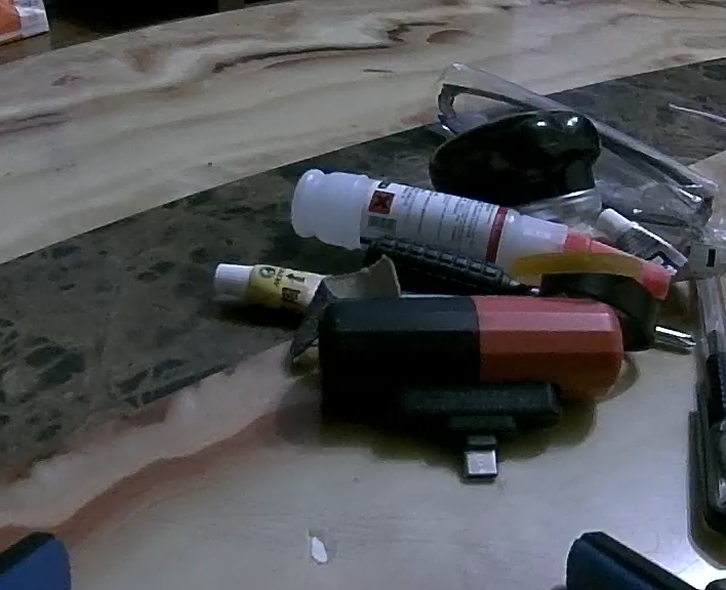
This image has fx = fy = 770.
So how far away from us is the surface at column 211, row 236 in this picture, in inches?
About 10.8 inches

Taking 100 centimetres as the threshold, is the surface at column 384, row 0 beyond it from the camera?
No

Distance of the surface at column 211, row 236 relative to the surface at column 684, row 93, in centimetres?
About 33.6 centimetres

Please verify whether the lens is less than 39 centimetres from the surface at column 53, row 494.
Yes

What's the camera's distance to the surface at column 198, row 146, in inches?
About 13.5 inches

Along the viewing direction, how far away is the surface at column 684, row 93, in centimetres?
About 45.2 centimetres

